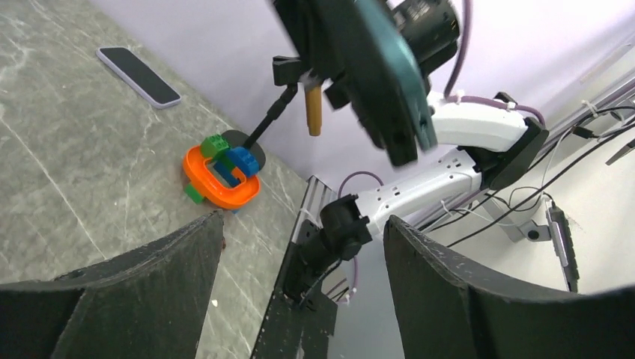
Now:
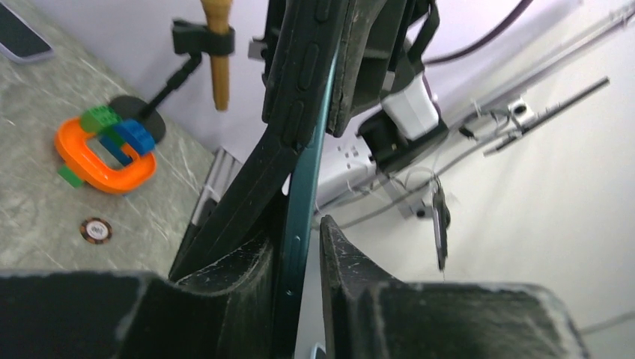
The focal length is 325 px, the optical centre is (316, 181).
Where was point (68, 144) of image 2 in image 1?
[192, 166]
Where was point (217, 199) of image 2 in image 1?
[314, 221]
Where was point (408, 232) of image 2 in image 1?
[517, 264]
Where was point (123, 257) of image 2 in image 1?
[235, 266]
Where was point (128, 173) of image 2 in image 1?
[238, 192]
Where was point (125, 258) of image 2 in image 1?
[237, 267]
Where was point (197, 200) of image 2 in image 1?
[295, 221]
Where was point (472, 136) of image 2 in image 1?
[591, 136]
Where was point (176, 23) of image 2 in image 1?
[276, 59]
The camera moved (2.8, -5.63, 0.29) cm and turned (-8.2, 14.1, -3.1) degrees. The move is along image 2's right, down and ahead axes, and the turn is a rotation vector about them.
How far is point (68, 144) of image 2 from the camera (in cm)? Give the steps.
In image 1: (192, 166)
Lens distortion: small
With the camera's turn undone = (192, 166) rotated by (8.2, -14.1, 3.1) degrees = (87, 103)
Parallax in y = 103 - 144 = -41 px
Pixels from centre = 103 - 181 = -78 px
Depth = (focal length * move down - pixels from centre * move ahead) / parallax = (325 * (-5.63) - (-78) * 0.29) / (-41) = (-1829.75 - (-22.62)) / (-41) = -1807.13 / (-41) = 44.1 cm
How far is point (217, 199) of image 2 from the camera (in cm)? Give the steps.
In image 1: (314, 221)
Lens distortion: small
With the camera's turn undone = (314, 221) rotated by (8.2, -14.1, 3.1) degrees = (231, 172)
Parallax in y = 172 - 199 = -27 px
Pixels from centre = 172 - 181 = -9 px
Depth = (focal length * move down - pixels from centre * move ahead) / parallax = (325 * (-5.63) - (-9) * 0.29) / (-27) = (-1829.75 - (-2.61)) / (-27) = -1827.14 / (-27) = 67.7 cm
